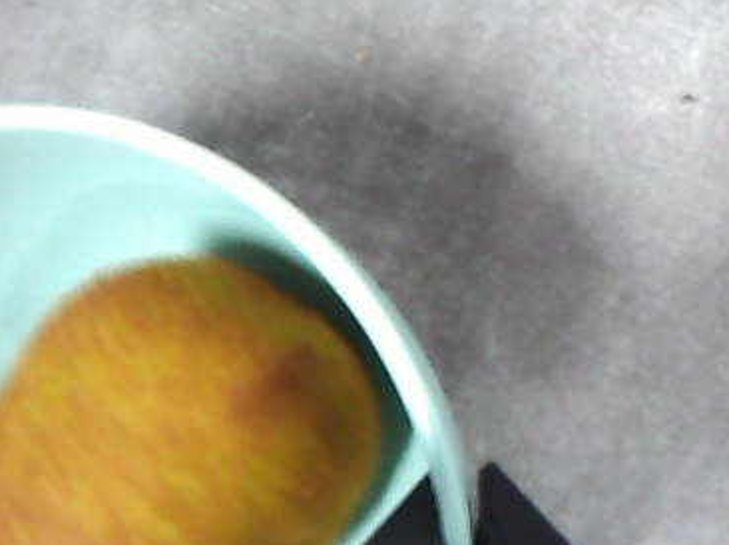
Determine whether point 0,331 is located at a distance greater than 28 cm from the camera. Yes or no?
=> No.
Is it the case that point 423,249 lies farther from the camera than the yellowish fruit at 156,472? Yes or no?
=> Yes.
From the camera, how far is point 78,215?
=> Depth: 14.2 cm.
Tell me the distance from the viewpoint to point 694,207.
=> 14.8 cm.
